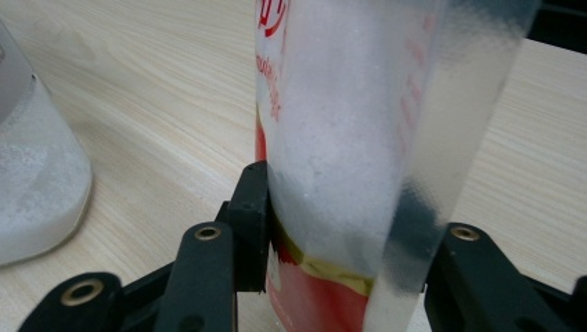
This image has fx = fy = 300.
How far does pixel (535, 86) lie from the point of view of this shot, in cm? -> Maybe 28.6 cm.
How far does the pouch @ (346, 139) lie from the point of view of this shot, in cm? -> Maybe 5.5 cm.
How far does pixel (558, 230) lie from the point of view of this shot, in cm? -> Maybe 17.4 cm.
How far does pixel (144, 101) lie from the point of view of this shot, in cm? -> Maybe 23.5 cm.
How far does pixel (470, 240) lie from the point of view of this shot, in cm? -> Maybe 6.9 cm.
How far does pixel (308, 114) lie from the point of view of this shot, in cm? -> Maybe 6.0 cm.
